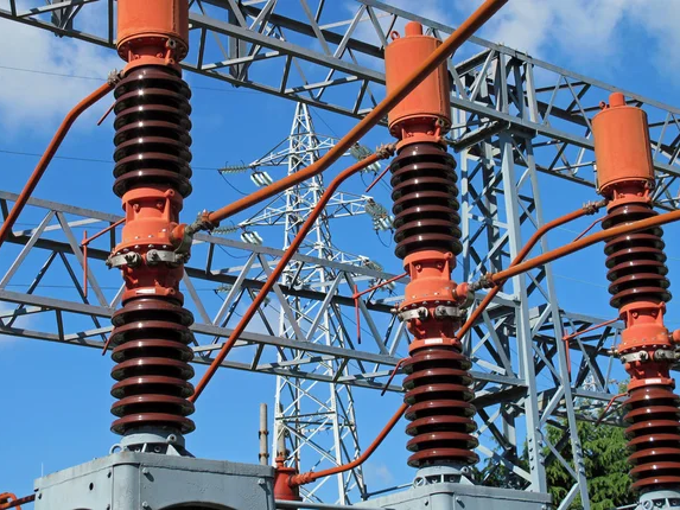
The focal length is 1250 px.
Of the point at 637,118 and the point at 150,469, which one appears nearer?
the point at 150,469

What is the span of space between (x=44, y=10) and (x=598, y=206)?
365 inches

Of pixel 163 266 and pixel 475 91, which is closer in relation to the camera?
pixel 163 266

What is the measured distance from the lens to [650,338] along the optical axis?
497 inches

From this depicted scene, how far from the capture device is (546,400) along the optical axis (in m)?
22.1

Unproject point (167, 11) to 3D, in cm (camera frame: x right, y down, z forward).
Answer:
(-125, -177, 901)

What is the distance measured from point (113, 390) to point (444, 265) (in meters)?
3.44

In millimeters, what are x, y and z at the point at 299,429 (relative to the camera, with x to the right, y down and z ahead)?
(-1220, 5292, 37650)

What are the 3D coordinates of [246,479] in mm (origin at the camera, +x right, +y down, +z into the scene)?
(-580, 1391, 7700)

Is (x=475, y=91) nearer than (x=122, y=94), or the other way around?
(x=122, y=94)

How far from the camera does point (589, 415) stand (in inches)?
1077

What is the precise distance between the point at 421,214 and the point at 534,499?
8.92 feet

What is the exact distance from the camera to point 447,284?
1043cm

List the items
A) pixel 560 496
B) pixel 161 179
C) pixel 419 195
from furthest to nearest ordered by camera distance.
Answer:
pixel 560 496
pixel 419 195
pixel 161 179

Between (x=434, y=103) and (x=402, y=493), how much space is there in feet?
12.0

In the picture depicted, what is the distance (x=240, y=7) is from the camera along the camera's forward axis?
1976 cm

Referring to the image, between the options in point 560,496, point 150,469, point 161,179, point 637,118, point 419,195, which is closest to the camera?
point 150,469

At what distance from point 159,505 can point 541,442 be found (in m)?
14.0

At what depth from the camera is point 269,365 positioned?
22.4 metres

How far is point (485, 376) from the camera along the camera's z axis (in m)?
21.2

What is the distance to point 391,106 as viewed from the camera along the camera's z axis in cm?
706

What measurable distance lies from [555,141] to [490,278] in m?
15.0

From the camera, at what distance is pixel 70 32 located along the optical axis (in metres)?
17.8
